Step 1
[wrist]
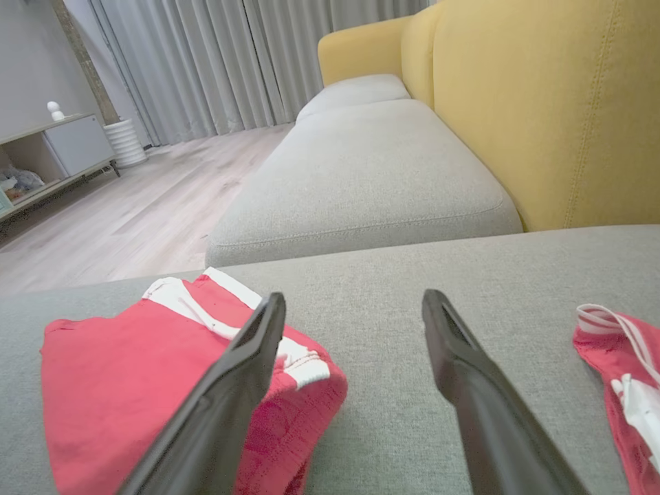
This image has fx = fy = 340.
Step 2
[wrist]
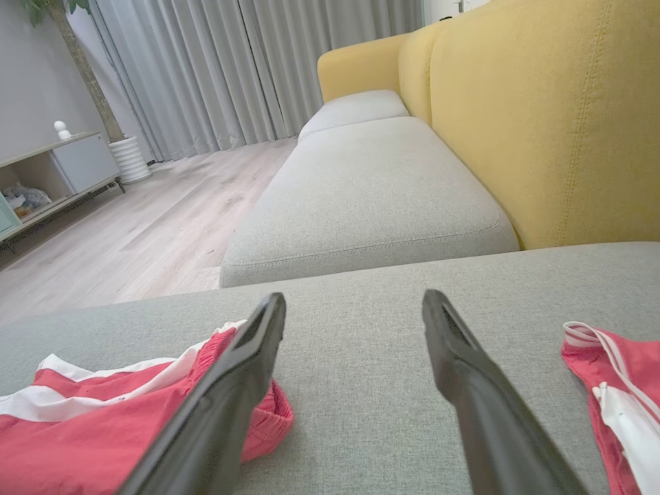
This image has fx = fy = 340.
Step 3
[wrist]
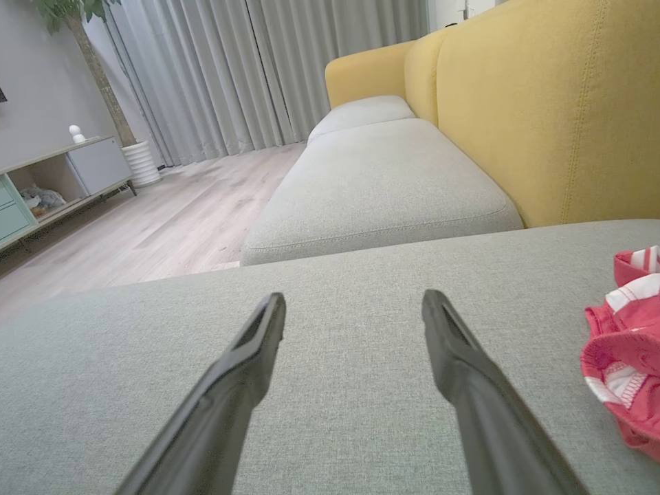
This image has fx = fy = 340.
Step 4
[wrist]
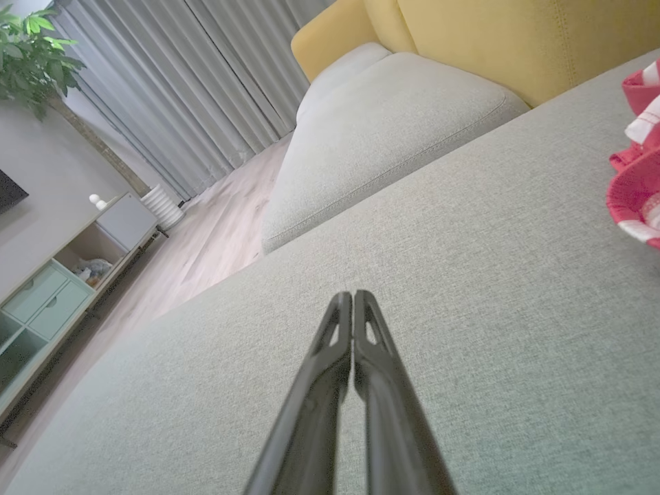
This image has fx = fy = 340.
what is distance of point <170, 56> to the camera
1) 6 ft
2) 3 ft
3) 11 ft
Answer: 3) 11 ft
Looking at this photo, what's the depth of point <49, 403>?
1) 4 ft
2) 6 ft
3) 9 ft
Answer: 2) 6 ft
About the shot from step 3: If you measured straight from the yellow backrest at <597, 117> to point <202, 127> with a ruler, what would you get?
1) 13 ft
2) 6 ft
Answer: 1) 13 ft
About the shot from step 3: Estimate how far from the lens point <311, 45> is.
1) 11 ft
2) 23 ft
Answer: 1) 11 ft
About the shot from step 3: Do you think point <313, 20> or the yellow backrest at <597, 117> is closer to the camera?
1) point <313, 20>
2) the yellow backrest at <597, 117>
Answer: 2) the yellow backrest at <597, 117>
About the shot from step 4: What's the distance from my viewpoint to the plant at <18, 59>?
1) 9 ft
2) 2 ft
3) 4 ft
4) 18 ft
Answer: 1) 9 ft
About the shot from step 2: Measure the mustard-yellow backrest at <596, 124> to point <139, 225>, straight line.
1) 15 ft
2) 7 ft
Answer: 2) 7 ft
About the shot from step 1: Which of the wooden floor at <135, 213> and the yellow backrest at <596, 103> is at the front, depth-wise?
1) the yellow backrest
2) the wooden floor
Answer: 1) the yellow backrest
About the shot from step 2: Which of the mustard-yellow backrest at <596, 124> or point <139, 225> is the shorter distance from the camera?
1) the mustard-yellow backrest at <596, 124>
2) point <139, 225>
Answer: 1) the mustard-yellow backrest at <596, 124>
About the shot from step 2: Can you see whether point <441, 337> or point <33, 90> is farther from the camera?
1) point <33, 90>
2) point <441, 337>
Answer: 1) point <33, 90>
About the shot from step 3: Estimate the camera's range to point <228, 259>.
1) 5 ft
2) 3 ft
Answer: 1) 5 ft
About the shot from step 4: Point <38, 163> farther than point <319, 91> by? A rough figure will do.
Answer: 3 ft.
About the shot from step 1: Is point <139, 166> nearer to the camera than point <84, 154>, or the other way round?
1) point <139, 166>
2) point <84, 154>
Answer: 2) point <84, 154>
